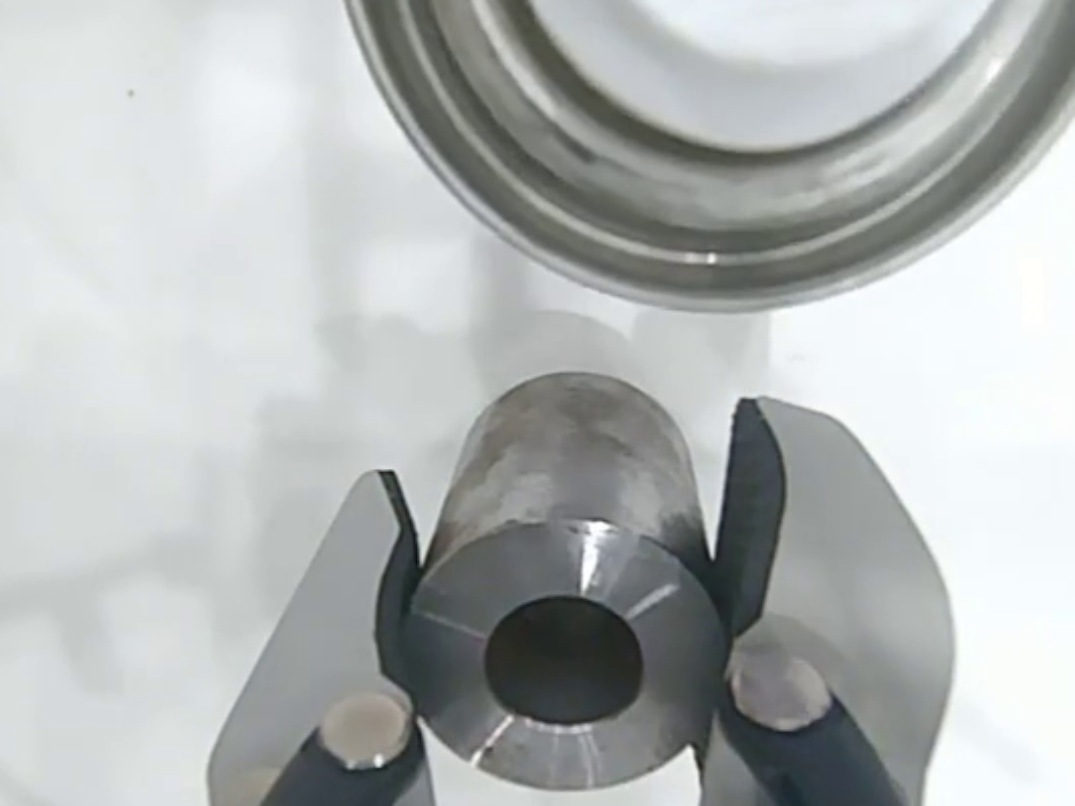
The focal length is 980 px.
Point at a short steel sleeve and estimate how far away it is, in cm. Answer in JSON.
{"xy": [561, 625], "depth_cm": 10.1}
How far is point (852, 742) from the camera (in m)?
0.08
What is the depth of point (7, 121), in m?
0.15
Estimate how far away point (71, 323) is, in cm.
16.1
